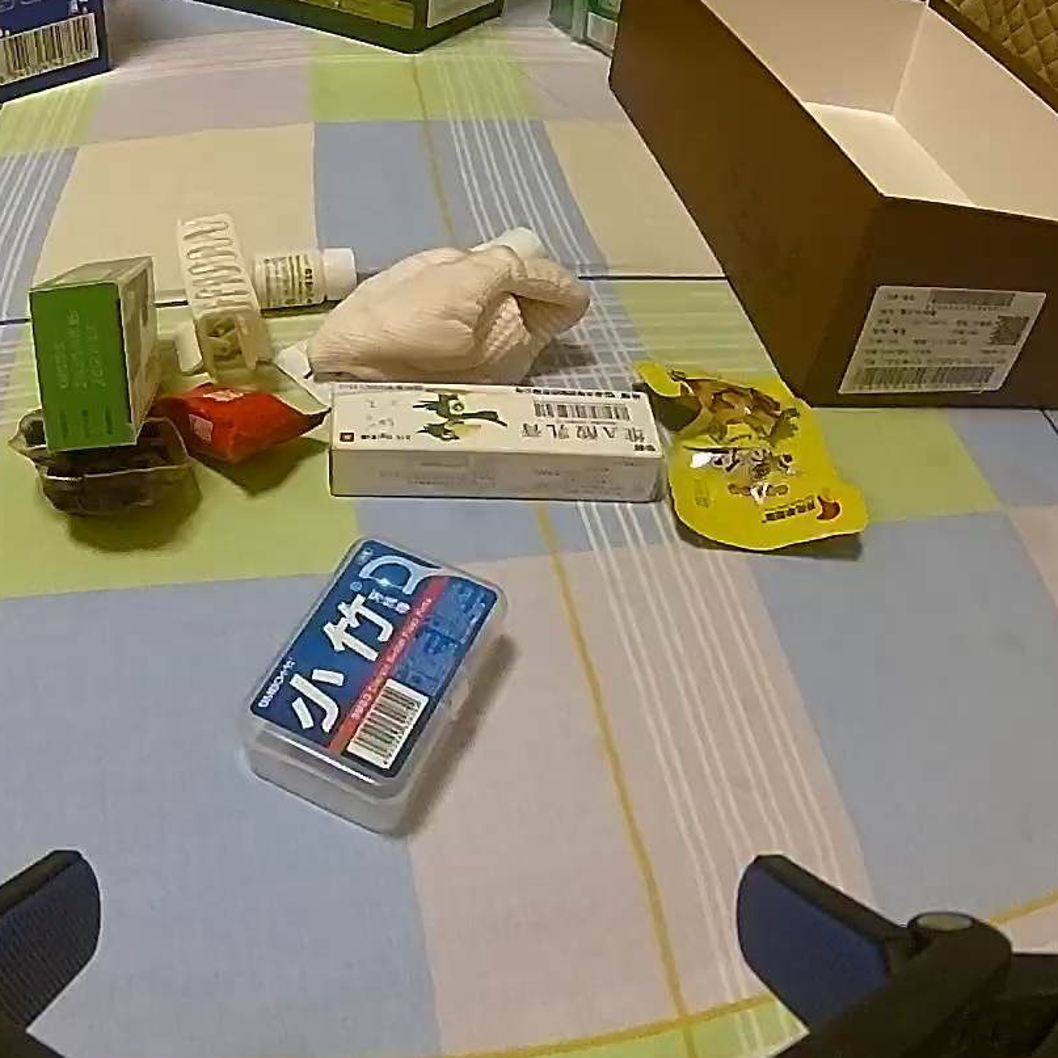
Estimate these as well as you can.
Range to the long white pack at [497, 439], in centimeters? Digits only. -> 36.2
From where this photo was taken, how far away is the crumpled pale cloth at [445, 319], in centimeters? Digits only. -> 37.0
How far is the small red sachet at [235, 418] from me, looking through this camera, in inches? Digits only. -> 14.1
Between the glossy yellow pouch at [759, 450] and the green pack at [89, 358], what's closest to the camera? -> green pack
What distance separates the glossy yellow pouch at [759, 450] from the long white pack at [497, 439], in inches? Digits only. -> 4.4
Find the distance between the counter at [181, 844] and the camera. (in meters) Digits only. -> 0.291
